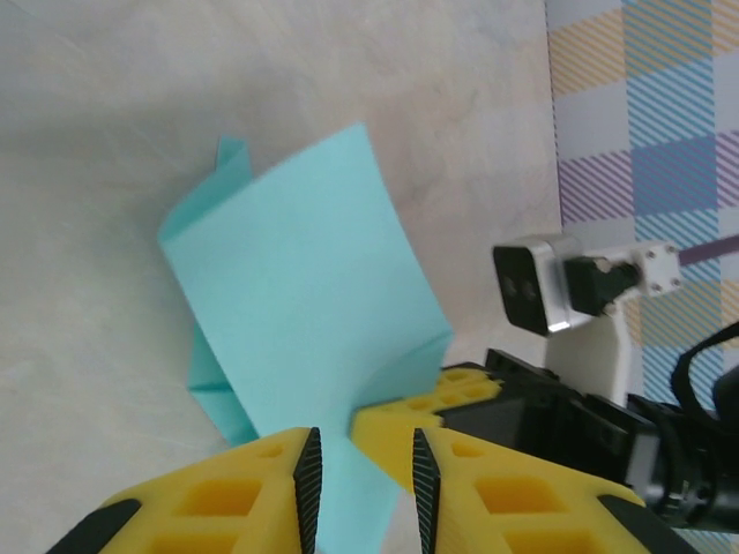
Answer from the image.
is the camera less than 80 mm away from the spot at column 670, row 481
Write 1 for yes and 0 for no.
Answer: 0
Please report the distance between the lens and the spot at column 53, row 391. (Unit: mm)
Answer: 130 mm
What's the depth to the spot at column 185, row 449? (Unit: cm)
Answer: 16.2 cm
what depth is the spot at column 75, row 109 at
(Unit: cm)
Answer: 13.6 cm
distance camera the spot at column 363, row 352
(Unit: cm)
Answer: 18.7 cm
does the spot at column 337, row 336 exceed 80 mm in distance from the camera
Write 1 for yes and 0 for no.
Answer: 1
